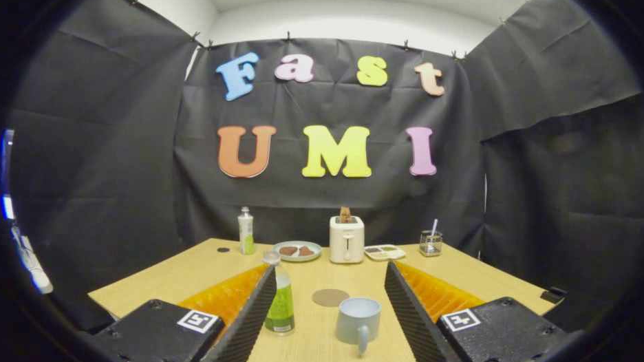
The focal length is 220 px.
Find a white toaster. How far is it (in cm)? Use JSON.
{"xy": [347, 238], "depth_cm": 74.0}
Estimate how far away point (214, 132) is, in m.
1.055
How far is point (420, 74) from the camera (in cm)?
115.3
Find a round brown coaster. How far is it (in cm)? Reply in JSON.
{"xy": [330, 297], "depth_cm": 46.9}
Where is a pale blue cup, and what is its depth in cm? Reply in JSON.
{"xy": [359, 320], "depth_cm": 27.8}
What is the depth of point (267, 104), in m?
1.087
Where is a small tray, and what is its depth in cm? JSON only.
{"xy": [384, 252], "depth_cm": 81.5}
